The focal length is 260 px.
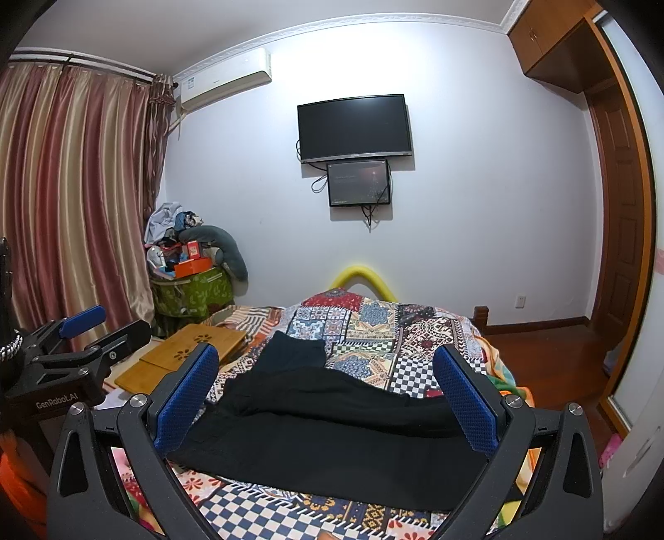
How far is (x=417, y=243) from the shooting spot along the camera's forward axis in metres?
1.624

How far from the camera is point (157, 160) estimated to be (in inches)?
69.73

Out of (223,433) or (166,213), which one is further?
(166,213)

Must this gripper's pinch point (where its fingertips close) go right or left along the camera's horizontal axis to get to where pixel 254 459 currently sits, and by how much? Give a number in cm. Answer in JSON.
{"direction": "left", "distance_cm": 11.0}

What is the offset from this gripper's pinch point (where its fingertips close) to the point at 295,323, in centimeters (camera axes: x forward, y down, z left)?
(82.6, 14.2, 10.8)

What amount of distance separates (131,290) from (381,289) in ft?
6.009

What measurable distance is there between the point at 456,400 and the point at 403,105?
1.762 m

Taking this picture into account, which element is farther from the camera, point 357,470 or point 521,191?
point 521,191

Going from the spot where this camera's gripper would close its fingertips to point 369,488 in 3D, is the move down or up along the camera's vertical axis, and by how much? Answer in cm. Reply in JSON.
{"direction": "down", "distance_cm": 27.0}

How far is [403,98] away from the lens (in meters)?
1.320

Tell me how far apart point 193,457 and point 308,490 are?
20.5 centimetres

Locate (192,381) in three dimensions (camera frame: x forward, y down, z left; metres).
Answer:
(0.088, 0.043, 0.053)

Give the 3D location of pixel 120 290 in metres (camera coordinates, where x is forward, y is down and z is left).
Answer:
(1.370, 0.100, 1.416)

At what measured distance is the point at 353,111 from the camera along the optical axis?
1426 millimetres

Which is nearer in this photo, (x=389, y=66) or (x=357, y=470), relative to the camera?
(x=357, y=470)

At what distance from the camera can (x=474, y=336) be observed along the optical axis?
67.0cm

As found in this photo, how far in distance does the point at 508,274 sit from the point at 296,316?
1549 mm

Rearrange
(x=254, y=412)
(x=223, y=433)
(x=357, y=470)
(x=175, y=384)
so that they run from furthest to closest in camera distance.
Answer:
(x=254, y=412) > (x=223, y=433) > (x=357, y=470) > (x=175, y=384)

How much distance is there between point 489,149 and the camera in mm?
1321

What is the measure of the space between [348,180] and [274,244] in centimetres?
71.6

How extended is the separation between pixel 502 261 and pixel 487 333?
55.3cm

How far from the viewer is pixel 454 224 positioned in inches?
60.18

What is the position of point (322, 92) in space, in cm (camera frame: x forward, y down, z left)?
(148.9, -130.7, 0.7)

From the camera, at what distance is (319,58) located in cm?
140.8

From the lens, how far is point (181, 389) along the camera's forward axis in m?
0.080

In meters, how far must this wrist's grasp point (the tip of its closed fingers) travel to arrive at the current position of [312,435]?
0.350

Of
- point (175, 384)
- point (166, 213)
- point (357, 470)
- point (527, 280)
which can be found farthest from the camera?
point (166, 213)
